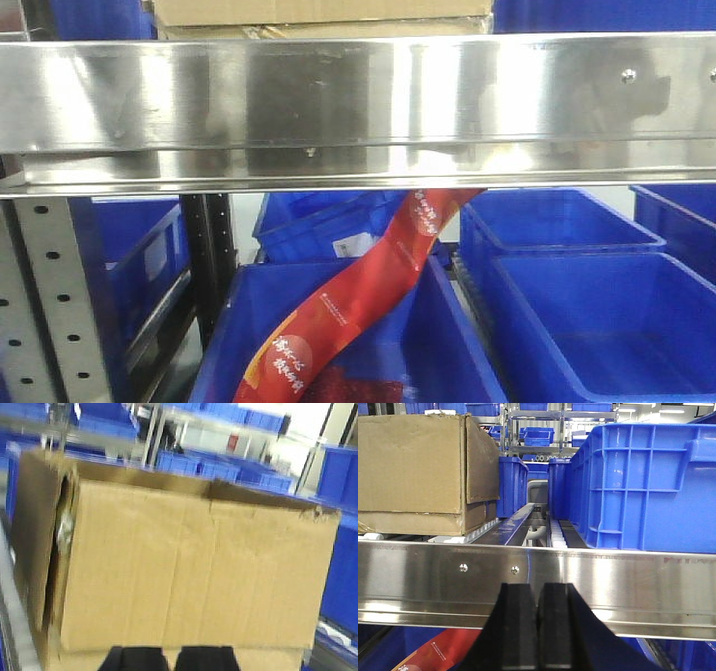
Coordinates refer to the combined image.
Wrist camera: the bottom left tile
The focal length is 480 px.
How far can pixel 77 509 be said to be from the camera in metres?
0.421

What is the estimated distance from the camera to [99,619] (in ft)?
1.492

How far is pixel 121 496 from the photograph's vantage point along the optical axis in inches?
17.23

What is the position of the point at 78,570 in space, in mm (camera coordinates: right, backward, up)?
(-92, -433, -31)

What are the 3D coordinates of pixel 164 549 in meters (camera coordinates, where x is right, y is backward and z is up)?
(-0.014, -0.458, -0.013)

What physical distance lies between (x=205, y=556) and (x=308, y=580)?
0.124 meters

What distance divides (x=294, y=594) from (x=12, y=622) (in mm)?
321

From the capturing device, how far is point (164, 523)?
45.4cm

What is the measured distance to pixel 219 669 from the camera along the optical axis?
0.329ft

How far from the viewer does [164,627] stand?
489 millimetres

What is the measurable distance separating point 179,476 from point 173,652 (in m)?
0.386

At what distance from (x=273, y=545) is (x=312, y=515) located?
0.172 ft

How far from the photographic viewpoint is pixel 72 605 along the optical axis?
439 millimetres

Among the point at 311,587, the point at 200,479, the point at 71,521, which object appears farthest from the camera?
the point at 200,479

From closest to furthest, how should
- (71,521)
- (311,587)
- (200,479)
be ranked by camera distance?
(71,521), (311,587), (200,479)

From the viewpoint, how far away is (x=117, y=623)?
464 mm

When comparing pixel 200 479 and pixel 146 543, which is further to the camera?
pixel 200 479

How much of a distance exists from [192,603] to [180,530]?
85mm

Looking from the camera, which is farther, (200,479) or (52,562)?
(200,479)

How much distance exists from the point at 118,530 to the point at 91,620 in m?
0.091

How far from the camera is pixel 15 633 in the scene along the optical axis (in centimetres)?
52.3

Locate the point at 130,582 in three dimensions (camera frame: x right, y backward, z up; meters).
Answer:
(-0.046, -0.458, -0.044)

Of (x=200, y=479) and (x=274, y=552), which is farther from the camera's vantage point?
(x=200, y=479)
